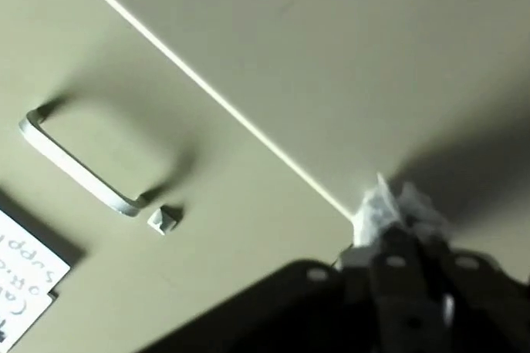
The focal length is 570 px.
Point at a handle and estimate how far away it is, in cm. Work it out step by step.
Location: (129, 206)
Edge pixels: (24, 118), (134, 215)
Apparent span = √((134 − 24)² + (215 − 118)²) = 147 px
True span ≈ 9.1 cm
Depth = focal length × true span ÷ apparent span = 570 × 9.1 ÷ 147 = 35.3 cm
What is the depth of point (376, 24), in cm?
17.4
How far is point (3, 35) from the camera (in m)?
0.361
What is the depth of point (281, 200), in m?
0.403
